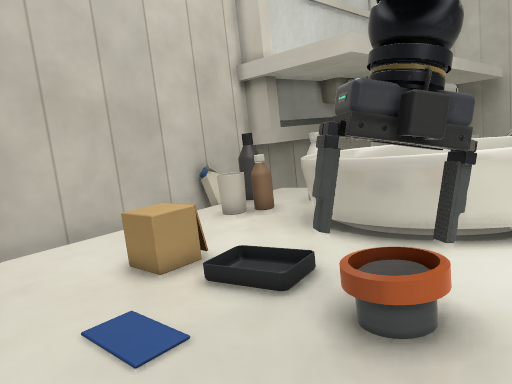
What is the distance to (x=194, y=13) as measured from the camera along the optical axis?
118.3 centimetres

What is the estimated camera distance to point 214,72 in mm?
1244

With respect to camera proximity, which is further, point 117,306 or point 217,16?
point 217,16

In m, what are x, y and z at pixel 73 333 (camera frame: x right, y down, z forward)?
(-0.193, 0.150, 0.412)

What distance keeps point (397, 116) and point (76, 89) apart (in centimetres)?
83.7

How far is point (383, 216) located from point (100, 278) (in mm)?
448

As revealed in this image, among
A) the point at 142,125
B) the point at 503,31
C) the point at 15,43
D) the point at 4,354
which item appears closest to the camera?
the point at 4,354

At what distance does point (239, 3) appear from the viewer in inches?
50.99

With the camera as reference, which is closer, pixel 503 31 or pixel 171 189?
pixel 171 189

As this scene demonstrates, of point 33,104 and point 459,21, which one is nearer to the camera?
point 459,21

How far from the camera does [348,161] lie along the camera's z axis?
0.636m

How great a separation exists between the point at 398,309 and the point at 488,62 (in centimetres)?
261.5

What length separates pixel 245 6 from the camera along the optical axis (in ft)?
4.200

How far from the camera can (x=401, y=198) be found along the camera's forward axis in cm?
59.1

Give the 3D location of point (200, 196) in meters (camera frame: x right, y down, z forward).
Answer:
(-0.172, 0.014, 1.209)

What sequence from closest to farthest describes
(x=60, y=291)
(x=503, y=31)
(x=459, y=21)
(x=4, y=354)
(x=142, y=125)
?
(x=459, y=21) → (x=4, y=354) → (x=60, y=291) → (x=142, y=125) → (x=503, y=31)

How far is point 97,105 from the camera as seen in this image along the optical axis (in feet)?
3.177

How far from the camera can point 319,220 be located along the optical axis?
33.7cm

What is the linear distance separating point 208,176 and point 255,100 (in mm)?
335

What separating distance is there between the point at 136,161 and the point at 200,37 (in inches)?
17.69

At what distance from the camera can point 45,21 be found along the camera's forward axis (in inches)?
34.60

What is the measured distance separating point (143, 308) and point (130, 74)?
75.7 cm

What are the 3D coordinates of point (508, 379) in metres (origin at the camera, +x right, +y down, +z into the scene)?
(0.173, 0.129, 0.267)
